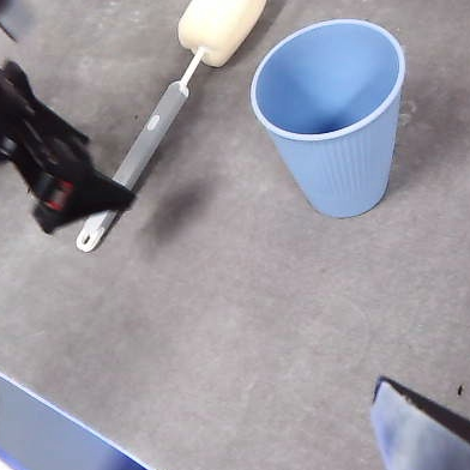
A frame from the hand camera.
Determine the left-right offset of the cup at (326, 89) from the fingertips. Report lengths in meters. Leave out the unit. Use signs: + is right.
0.090
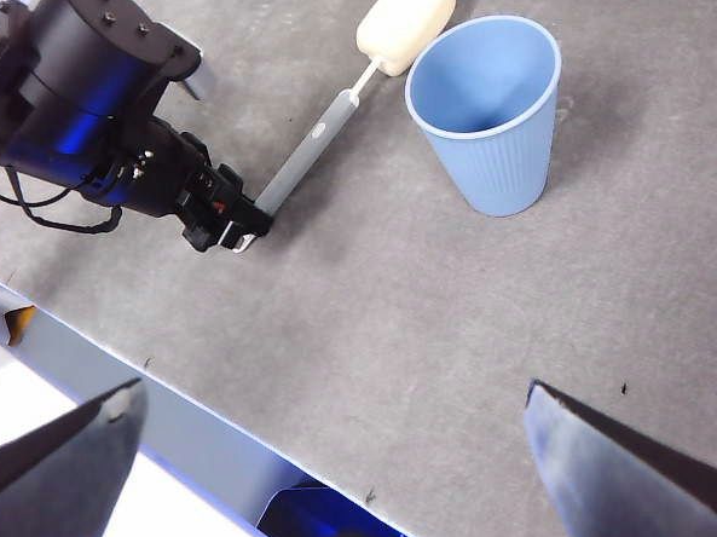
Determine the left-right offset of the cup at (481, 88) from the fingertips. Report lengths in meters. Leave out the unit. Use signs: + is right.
0.092
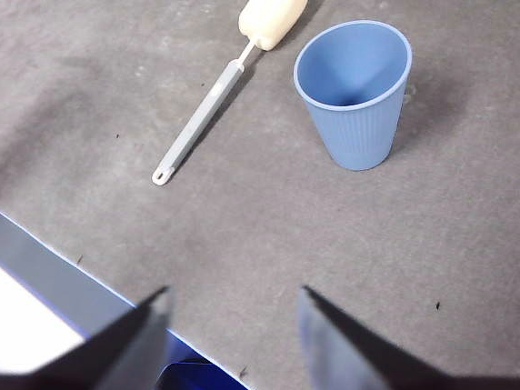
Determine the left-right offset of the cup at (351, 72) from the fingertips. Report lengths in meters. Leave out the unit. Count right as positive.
0.098
